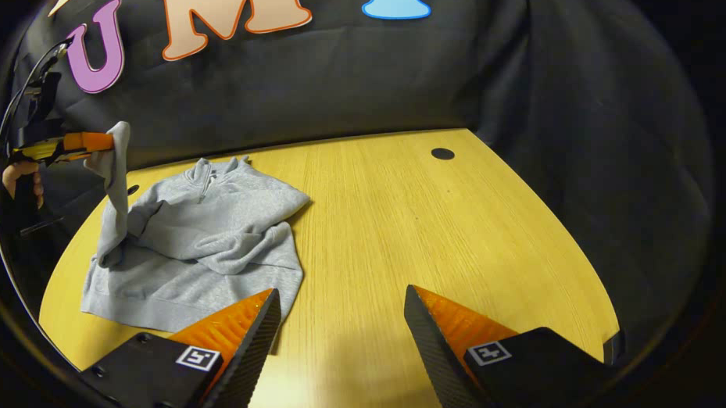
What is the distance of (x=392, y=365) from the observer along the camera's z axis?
0.227 metres

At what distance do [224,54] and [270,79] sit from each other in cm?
14.1

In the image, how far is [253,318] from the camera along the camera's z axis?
10.6cm

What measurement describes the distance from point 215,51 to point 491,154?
2.413ft

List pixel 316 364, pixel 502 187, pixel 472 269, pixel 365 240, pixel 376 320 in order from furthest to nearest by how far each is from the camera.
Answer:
pixel 502 187 > pixel 365 240 > pixel 472 269 > pixel 376 320 > pixel 316 364

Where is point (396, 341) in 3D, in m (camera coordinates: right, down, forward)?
(0.043, 0.182, 0.252)

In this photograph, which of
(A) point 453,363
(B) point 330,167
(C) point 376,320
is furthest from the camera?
(B) point 330,167

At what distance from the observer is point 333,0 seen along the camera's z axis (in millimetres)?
377

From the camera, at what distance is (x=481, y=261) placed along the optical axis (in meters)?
0.332

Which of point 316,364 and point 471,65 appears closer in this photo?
point 316,364

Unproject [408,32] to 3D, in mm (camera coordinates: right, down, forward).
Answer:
(118, -452, 453)

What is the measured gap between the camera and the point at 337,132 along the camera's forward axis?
63.7cm

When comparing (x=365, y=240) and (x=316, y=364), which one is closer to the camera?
(x=316, y=364)

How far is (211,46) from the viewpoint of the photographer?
0.395 m

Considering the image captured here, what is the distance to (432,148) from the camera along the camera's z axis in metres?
0.597

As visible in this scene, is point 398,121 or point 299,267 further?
point 398,121

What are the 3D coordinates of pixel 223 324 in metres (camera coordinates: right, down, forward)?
(-0.065, 0.068, 0.095)

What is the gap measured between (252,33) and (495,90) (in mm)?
661

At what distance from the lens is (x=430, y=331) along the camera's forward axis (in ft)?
0.328

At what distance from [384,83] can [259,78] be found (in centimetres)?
30.5

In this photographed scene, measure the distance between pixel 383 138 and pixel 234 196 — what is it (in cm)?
41.3

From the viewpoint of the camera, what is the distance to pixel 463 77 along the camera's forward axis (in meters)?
0.550

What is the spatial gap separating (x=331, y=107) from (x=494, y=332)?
61.0 cm
